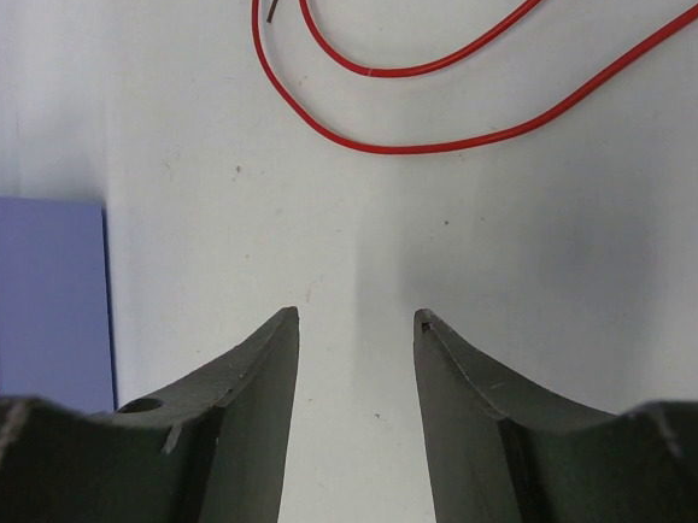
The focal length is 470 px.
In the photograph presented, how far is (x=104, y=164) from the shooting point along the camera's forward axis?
347 mm

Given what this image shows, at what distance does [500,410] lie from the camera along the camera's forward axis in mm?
71

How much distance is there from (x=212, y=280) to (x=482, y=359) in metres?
0.20

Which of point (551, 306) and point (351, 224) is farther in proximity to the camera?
point (351, 224)

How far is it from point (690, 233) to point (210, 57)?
0.800 ft

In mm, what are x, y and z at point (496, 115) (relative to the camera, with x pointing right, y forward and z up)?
(52, 165, 52)

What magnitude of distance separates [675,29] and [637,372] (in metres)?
0.10

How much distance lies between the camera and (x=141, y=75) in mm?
311

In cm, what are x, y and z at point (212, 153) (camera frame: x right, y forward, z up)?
(-7.6, 26.6, 6.1)

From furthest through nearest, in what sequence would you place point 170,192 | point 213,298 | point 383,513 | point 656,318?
point 170,192 > point 213,298 > point 383,513 > point 656,318

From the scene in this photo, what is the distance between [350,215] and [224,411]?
0.469 ft

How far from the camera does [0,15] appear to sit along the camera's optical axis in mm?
468

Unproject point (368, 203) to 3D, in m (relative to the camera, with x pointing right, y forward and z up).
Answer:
(0.008, 0.201, 0.025)

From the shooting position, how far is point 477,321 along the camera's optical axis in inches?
6.77

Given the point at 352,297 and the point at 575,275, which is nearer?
the point at 575,275

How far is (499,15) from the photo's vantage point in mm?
162

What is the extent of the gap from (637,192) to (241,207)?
0.601 ft

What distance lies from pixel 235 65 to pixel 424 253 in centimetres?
15.0

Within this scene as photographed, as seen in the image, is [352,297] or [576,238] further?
[352,297]

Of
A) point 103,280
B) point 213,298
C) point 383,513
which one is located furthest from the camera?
point 103,280

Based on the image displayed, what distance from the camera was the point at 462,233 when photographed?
0.573 feet

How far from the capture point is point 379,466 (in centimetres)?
20.3

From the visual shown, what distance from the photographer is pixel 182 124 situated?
28.4 centimetres
